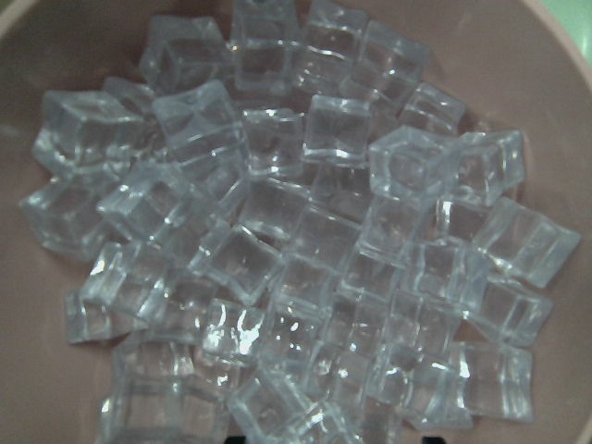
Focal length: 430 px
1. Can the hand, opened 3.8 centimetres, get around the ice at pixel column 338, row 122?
yes
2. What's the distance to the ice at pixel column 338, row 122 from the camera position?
Somewhere near 6.1 inches.
